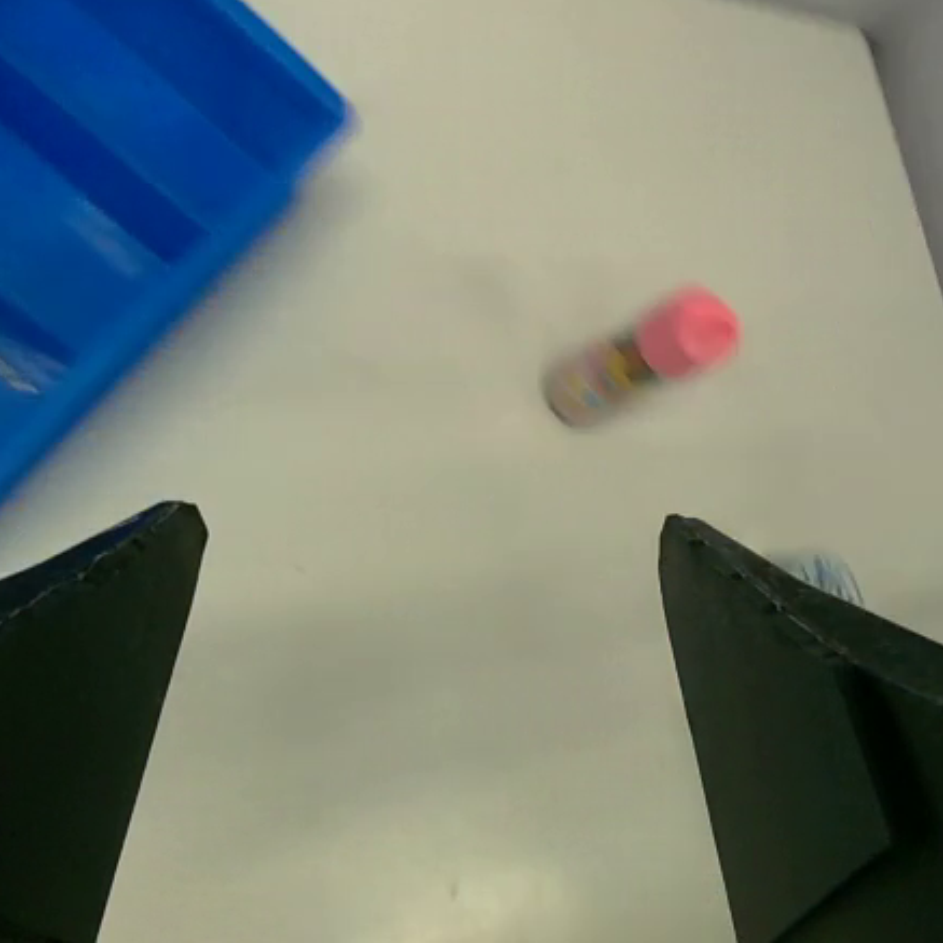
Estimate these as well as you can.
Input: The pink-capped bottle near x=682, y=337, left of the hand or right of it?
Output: Easy: right.
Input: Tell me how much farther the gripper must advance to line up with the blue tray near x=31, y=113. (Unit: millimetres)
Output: Around 276mm forward.
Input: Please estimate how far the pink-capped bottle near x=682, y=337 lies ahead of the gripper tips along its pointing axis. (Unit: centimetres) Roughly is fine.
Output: Around 22cm forward.
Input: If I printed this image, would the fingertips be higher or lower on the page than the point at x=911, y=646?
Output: The fingertips are higher in the image.
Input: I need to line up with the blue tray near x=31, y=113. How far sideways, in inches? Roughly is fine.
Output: It comes to 8in to the left.
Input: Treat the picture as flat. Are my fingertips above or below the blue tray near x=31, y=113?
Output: The fingertips appear below the blue tray near x=31, y=113 in the picture.
